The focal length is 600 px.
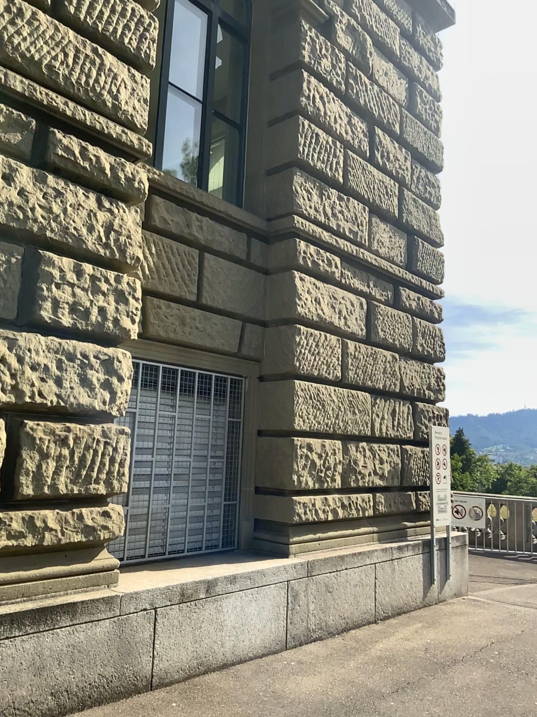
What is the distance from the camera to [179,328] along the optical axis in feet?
16.0

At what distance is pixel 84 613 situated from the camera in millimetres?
3438

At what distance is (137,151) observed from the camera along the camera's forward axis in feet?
14.0

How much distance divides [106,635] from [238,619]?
1103 mm

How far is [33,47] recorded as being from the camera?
365 cm

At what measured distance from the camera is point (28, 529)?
11.1ft

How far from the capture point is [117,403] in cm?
387

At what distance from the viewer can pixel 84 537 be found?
142 inches

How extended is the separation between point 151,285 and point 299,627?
2.92 meters

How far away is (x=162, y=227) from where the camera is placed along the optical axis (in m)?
4.72

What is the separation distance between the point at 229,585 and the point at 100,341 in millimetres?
1973

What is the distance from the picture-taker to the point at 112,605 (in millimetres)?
3566

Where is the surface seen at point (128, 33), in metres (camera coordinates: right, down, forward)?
(-0.99, -2.26, 4.27)

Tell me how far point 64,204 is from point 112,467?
168cm

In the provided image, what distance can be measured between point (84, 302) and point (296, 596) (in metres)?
2.82

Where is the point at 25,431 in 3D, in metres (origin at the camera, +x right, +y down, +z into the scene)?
(-1.38, 0.46, 3.42)

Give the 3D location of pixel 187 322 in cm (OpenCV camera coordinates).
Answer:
(-67, -24, 498)
